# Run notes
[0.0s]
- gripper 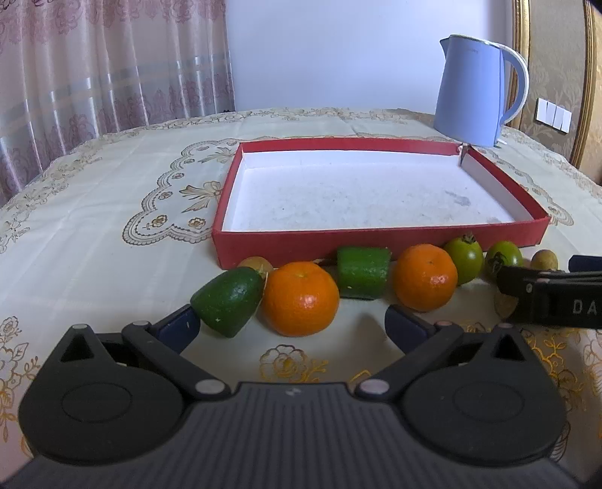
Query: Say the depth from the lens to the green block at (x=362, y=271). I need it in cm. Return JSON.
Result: {"answer_cm": 16}
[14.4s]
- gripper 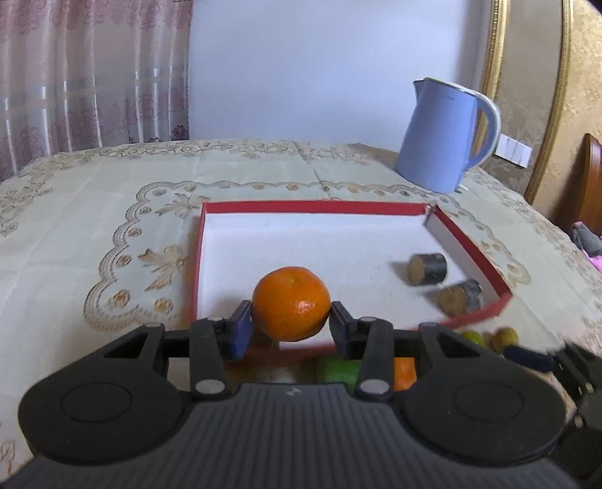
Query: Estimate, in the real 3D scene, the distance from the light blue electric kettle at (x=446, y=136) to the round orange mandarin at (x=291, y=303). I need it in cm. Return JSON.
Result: {"answer_cm": 51}
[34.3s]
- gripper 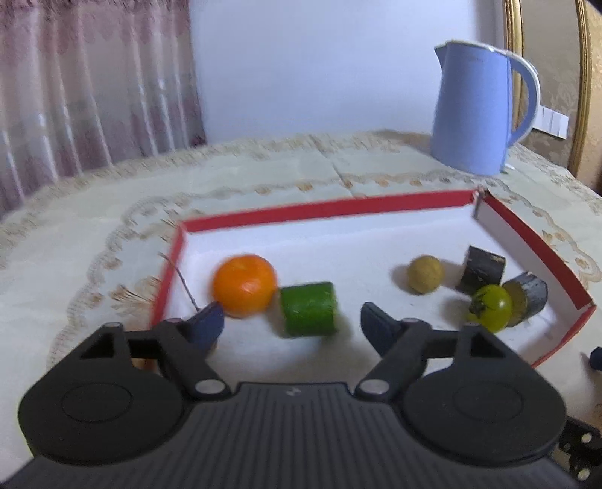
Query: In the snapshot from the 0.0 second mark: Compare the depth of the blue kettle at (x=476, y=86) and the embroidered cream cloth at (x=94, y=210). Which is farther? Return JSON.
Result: {"answer": "blue kettle"}
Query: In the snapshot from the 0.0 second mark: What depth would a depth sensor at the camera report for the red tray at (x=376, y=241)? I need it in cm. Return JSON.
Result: {"answer_cm": 18}
